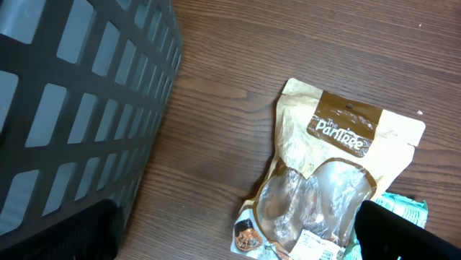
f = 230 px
Input: How far forward along the gripper's axis does the snack pouch at pixel (412, 209) sit relative to the gripper's fingertips in centimetres?
Output: About 12.6cm
Input: How far forward along the gripper's axis does the brown Pantree snack bag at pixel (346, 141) sit relative to the gripper's fingertips in centimetres?
Output: About 15.9cm
Input: How far apart sideways are the gripper tips and the snack pouch at pixel (412, 209), and in what direction in centimetres?
Output: Right: 20.6cm
